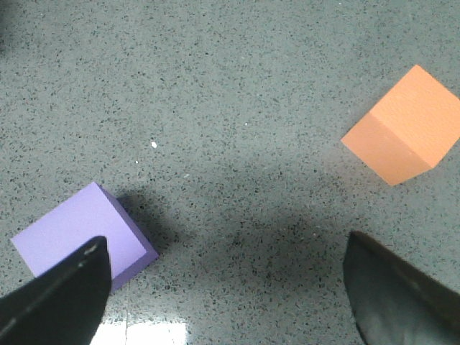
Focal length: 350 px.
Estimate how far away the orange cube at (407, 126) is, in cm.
24.6
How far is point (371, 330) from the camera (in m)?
0.10
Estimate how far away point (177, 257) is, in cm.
28.3
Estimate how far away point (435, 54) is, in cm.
35.4
